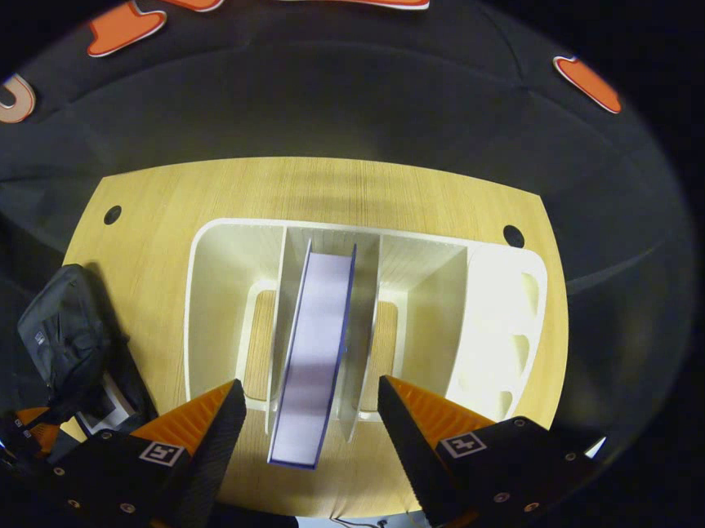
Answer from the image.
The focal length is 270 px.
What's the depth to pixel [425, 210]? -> Approximately 44.2 cm
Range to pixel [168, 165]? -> Approximately 44.2 cm
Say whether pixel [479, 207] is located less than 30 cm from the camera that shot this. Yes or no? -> No
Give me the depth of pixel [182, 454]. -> Approximately 5.0 cm
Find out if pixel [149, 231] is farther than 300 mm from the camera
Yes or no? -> Yes
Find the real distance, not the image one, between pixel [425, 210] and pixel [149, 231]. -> Approximately 51.2 cm
